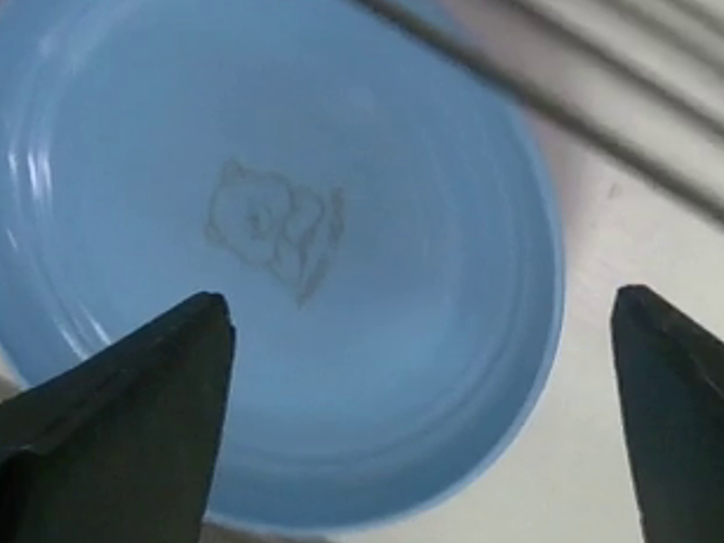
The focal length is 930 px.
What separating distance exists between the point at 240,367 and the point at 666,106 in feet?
0.54

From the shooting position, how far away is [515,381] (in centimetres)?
28.3

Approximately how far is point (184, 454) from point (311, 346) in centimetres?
18.9

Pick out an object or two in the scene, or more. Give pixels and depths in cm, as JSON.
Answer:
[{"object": "light blue plate", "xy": [250, 217], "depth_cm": 30.2}]

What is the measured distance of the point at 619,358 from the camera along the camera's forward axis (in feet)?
0.47

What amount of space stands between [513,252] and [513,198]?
0.02 m

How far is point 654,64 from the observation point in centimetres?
25.3

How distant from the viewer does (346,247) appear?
0.30m

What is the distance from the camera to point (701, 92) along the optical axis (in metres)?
0.25

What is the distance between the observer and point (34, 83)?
11.54 inches

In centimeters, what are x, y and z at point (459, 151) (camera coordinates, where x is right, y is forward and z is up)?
(2.9, 27.0, 3.5)

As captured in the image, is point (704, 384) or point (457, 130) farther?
point (457, 130)

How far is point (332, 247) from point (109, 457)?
19.9cm

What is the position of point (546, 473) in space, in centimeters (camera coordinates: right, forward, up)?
(6.4, 32.3, -6.9)

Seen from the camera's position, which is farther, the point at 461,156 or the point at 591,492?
the point at 591,492

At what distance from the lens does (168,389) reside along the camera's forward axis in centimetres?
12.1

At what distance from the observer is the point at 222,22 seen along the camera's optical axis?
0.28m

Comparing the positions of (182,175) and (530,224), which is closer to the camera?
(530,224)
